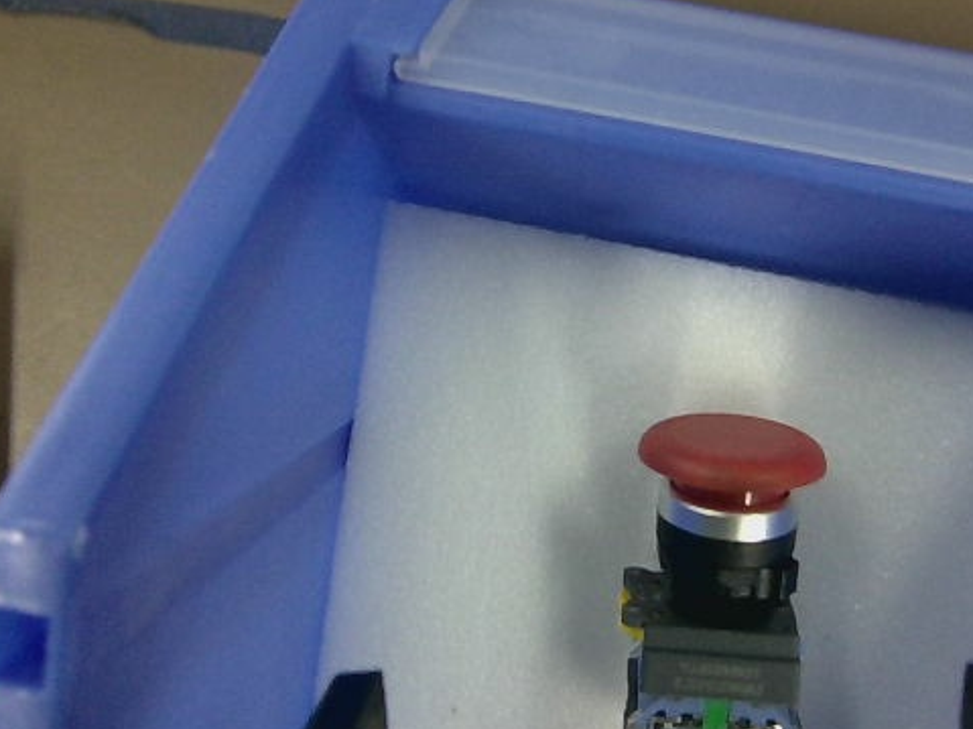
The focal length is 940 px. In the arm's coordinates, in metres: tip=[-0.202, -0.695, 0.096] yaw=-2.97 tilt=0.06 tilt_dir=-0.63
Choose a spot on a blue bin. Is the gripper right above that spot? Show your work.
Blue bin: pixel (159, 539)
Going straight down, the gripper lands at: (664, 631)
Offset right in the image: about -0.073 m
Offset up in the image: about 0.034 m
Image right, in the arm's axes = (cos(yaw), sin(yaw)) = (cos(-2.97), sin(-2.97)) = (-0.985, -0.171)
Image up, in the arm's axes = (-sin(yaw), cos(yaw)) = (0.171, -0.985)
Move = offset right * image right + offset up * image up = -0.073 * (-0.985, -0.171) + 0.034 * (0.171, -0.985) = (0.078, -0.021) m
New position = tip + move = (-0.202, -0.695) + (0.078, -0.021) = (-0.124, -0.716) m
Distance to move = sqrt(0.078^2 + (-0.021)^2) = 0.081 m
Lined up (within 0.02 m)? 0.081 >= 0.02, so no
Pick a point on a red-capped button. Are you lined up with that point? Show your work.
Red-capped button: pixel (724, 461)
Going straight down, the gripper lands at: (664, 631)
Offset right in the image: about 0.012 m
Offset up in the image: about 0.033 m
Image right, in the arm's axes = (cos(yaw), sin(yaw)) = (cos(-2.97), sin(-2.97)) = (-0.985, -0.171)
Image up, in the arm's axes = (-sin(yaw), cos(yaw)) = (0.171, -0.985)
Move = offset right * image right + offset up * image up = 0.012 * (-0.985, -0.171) + 0.033 * (0.171, -0.985) = (-0.006, -0.035) m
New position = tip + move = (-0.202, -0.695) + (-0.006, -0.035) = (-0.208, -0.730) m
Distance to move = sqrt((-0.006)^2 + (-0.035)^2) = 0.036 m
Lined up (within 0.02 m)? 0.036 >= 0.02, so no
